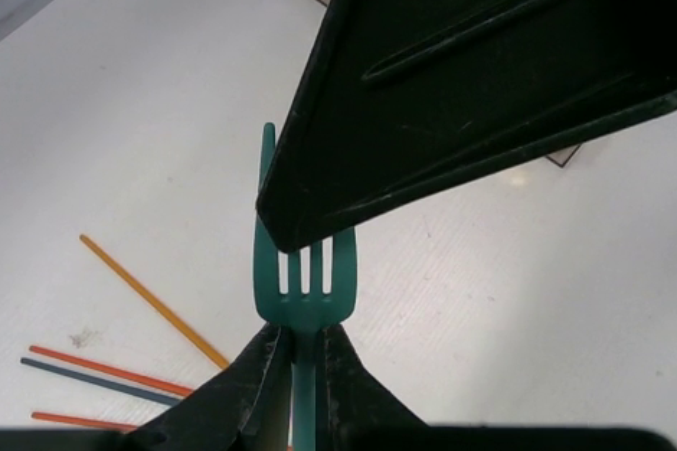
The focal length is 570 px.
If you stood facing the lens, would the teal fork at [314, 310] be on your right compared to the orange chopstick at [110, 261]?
no
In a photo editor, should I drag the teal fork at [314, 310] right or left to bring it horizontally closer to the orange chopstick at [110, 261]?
left
